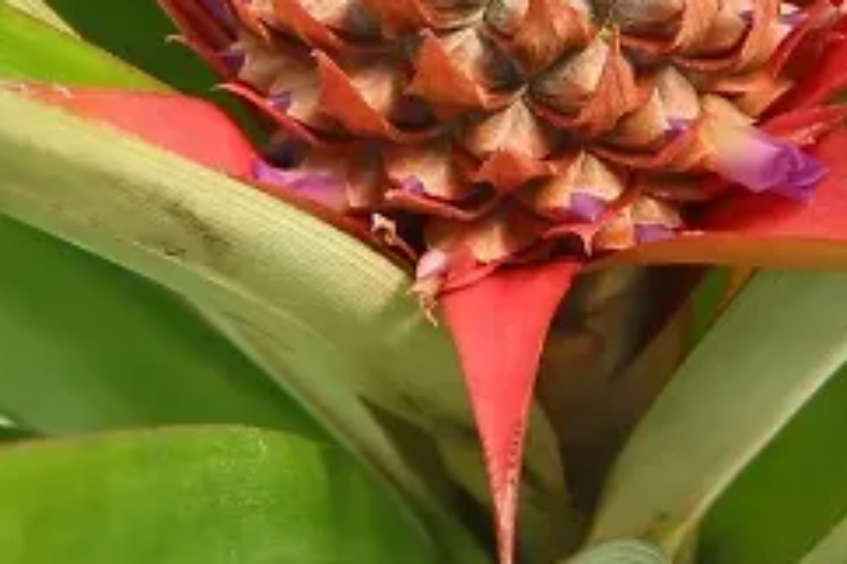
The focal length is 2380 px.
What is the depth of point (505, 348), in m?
0.316
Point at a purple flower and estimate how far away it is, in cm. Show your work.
Location: (761, 159)
Edge pixels: (705, 134), (817, 183)
Apparent size = sqrt((817 - 705)**2 + (183 - 134)**2) = 122 px
Actual size ~ 1.7 cm
Distance = focal length * actual size / apparent size = 2380 * 1.7 / 122 = 33.2 cm
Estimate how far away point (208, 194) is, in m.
0.293
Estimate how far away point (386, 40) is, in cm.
33.6
